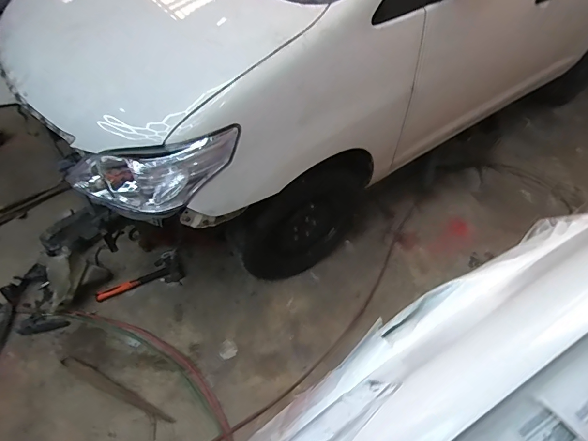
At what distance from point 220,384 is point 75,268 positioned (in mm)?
832

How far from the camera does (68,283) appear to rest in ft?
5.534

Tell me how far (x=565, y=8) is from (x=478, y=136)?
758 mm

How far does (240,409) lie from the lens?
5.127 ft

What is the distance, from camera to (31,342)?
5.230 ft

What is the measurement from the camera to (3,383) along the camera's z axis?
1.461 m

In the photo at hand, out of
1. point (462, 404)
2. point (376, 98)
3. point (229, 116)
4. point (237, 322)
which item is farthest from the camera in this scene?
point (237, 322)

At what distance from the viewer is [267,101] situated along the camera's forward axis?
122.8 cm

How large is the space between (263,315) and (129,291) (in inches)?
25.84

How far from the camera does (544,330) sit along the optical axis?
44.2 centimetres

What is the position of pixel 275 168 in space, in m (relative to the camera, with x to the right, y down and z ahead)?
(-0.066, -0.179, 1.324)

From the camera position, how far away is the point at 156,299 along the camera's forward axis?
1.764 meters

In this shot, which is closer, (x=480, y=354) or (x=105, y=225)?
(x=480, y=354)

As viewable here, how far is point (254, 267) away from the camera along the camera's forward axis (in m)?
1.738

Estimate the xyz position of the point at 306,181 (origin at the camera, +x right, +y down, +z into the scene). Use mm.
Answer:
(47, -153, 1492)

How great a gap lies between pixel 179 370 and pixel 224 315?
339 mm

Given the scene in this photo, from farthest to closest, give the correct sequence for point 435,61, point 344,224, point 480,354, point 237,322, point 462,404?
point 344,224 → point 237,322 → point 435,61 → point 480,354 → point 462,404

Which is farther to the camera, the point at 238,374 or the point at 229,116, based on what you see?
the point at 238,374

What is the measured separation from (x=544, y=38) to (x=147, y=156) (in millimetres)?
2268

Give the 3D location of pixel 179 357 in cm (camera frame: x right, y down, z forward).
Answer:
(-47.8, 57.5, 157.7)

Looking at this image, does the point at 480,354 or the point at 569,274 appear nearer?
the point at 480,354

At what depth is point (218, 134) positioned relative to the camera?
3.759 ft

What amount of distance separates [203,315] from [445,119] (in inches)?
61.34
